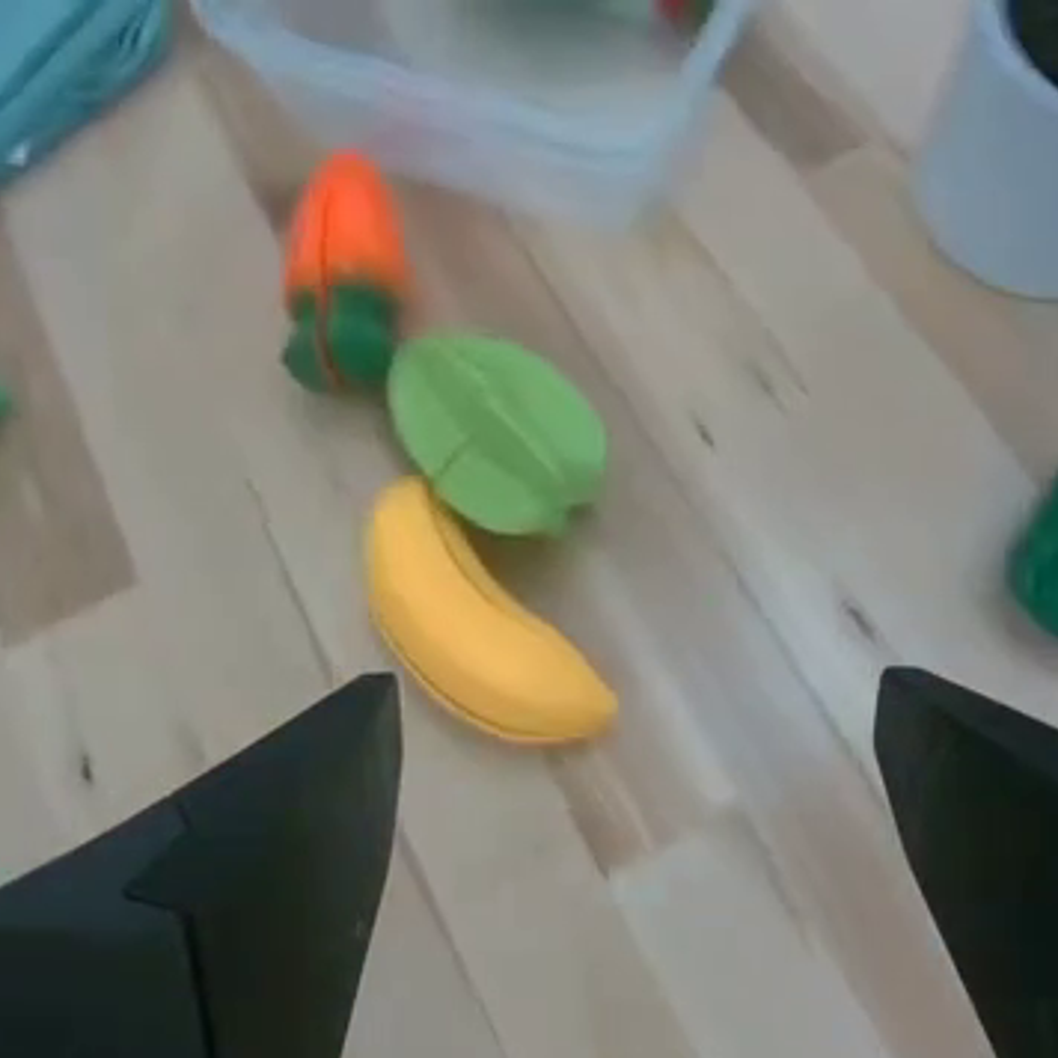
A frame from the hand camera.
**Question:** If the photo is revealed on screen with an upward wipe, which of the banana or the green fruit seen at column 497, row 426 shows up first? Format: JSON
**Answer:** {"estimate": "the banana"}

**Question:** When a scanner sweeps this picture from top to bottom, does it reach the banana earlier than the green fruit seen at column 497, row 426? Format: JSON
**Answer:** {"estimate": "no"}

